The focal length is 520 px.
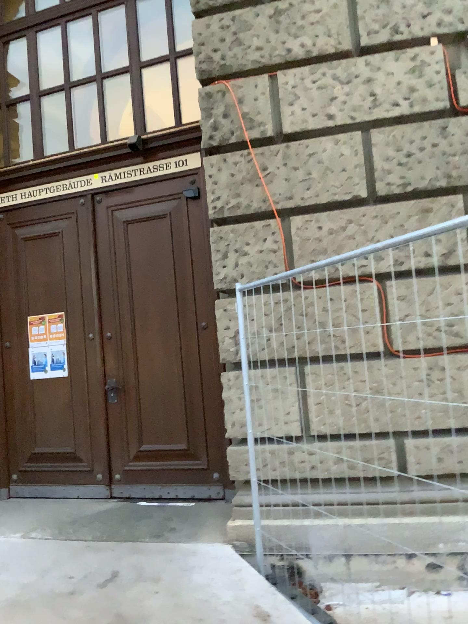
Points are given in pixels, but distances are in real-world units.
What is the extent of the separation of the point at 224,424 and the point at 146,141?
8.45 feet

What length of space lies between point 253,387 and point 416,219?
152 cm

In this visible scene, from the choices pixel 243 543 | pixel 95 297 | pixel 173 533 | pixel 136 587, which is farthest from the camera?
pixel 95 297

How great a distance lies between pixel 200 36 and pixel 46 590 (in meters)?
3.73

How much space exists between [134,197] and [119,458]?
2354 mm

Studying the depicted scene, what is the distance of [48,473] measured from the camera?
4.86 meters

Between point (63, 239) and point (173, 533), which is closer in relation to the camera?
point (173, 533)

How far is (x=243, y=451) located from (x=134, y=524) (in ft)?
3.48

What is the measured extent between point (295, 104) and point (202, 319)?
1.88 meters

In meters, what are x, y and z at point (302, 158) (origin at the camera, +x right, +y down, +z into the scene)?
(0.47, -0.99, 3.49)

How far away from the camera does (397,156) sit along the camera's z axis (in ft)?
11.1

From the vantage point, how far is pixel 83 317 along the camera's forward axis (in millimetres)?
4805

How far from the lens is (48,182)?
4.97m

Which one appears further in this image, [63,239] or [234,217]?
[63,239]

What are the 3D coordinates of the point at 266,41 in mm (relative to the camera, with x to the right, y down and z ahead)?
(226, -1823, 3580)

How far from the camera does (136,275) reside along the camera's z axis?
15.2ft

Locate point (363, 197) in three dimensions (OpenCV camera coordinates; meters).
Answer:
(0.85, -0.70, 3.38)

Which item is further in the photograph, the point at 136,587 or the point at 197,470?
the point at 197,470

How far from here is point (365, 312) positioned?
311cm

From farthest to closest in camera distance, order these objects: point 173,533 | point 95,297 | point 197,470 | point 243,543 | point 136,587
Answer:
point 95,297
point 197,470
point 173,533
point 243,543
point 136,587

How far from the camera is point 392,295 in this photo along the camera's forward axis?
3.12 meters

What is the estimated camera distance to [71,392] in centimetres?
482

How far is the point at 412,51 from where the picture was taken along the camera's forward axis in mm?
3406
